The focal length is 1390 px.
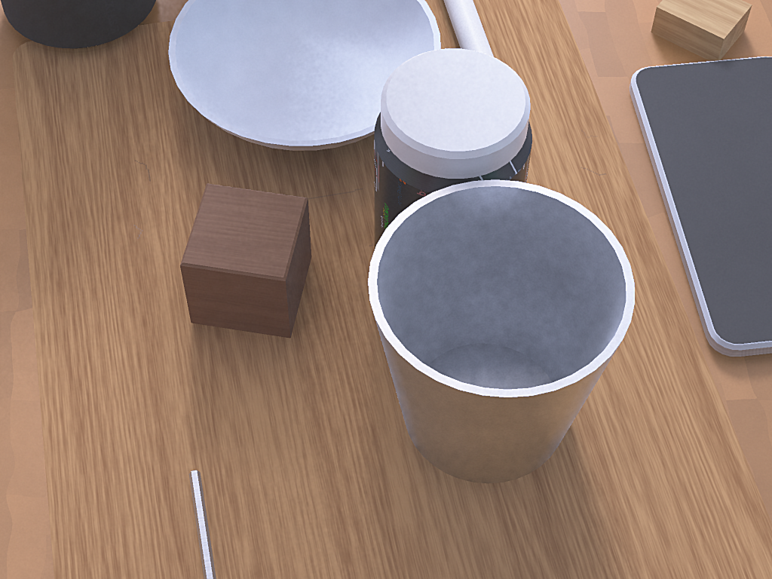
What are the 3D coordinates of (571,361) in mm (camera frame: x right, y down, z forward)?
(71, 28, 533)

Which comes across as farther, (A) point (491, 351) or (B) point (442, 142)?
(A) point (491, 351)

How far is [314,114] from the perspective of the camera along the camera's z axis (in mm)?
635

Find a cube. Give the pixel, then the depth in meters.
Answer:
(247,260), 0.540 meters

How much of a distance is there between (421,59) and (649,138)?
147mm

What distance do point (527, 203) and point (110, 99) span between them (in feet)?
0.77

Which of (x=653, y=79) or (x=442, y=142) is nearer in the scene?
(x=442, y=142)

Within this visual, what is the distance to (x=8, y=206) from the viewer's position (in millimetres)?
608

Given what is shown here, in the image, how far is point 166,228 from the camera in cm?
60.2

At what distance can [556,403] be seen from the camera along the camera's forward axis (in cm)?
46.7

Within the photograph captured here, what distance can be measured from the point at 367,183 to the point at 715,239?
0.15 meters

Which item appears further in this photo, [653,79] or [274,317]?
[653,79]

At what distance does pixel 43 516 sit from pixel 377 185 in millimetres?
179

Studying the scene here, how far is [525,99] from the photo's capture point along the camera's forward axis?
20.19 inches

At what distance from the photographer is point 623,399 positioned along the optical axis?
55.4 cm

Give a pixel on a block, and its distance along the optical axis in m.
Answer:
(702,25), 0.652 m

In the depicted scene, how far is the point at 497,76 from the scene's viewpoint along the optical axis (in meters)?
0.52

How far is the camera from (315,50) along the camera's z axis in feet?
2.16

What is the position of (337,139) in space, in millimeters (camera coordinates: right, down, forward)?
(-21, -64, 594)
